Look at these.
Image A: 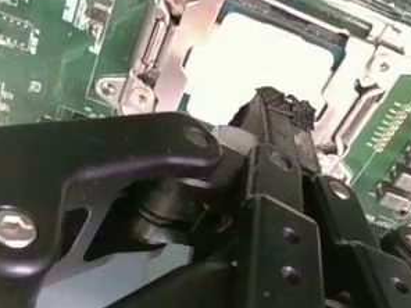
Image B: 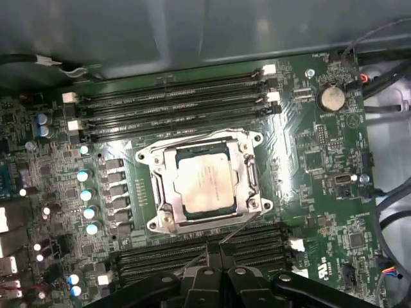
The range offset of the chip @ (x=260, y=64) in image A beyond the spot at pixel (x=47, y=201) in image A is 0.104 m.
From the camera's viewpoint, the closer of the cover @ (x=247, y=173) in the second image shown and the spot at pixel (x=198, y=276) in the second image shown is the spot at pixel (x=198, y=276) in the second image shown.
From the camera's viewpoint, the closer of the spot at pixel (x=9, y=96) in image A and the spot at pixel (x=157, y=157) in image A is the spot at pixel (x=157, y=157) in image A.
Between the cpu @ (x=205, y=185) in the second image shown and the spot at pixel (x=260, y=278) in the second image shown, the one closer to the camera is the spot at pixel (x=260, y=278) in the second image shown.
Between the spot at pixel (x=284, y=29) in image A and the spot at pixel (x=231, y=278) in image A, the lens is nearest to the spot at pixel (x=231, y=278) in image A.
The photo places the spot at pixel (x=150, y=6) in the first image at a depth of 0.177 m.
